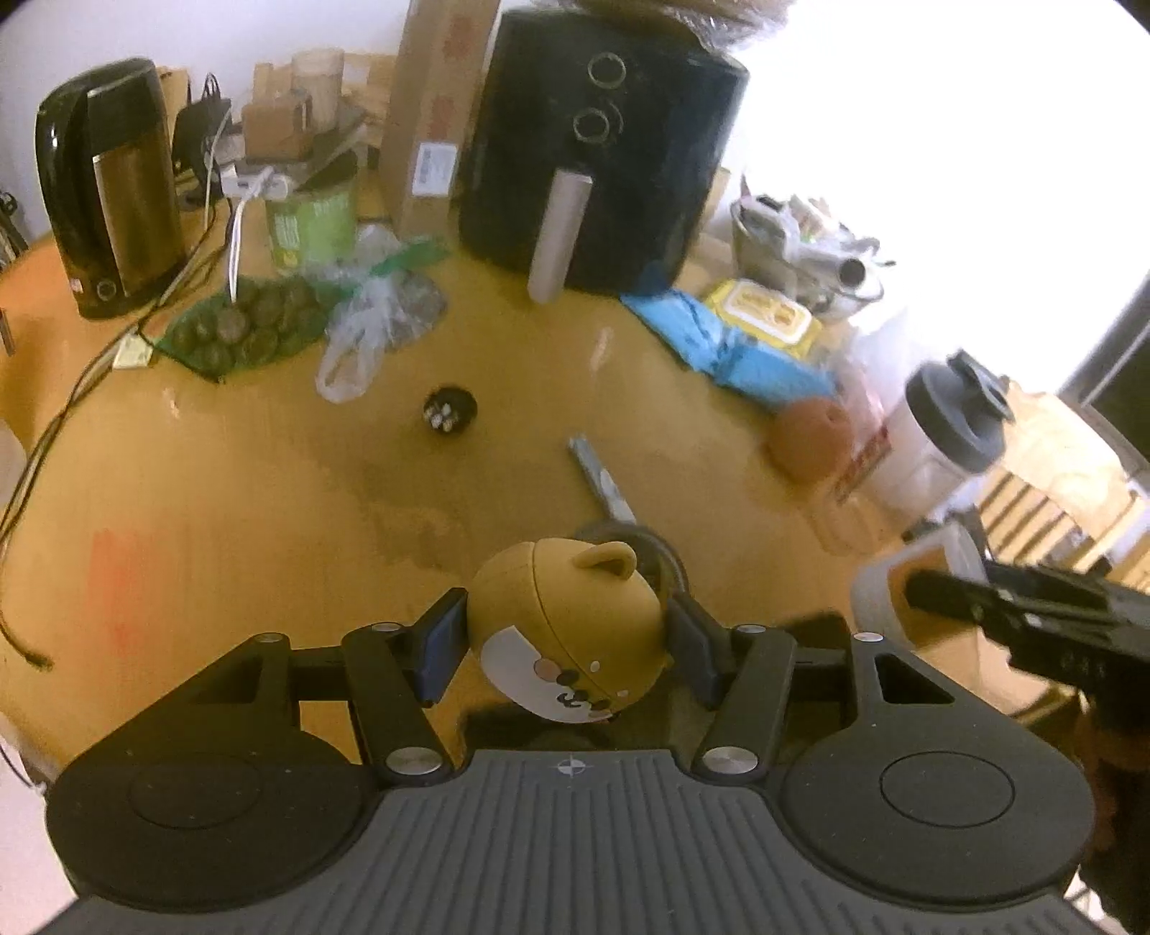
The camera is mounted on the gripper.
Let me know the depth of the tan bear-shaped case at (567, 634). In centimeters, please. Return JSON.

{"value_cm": 12.1}

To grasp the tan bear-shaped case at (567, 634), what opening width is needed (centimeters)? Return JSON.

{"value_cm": 4.8}

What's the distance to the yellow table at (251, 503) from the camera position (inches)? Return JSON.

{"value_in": 12.9}

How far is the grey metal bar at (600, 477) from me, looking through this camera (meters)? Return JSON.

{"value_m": 0.397}

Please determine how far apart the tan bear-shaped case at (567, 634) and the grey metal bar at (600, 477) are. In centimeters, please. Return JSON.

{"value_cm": 27.9}

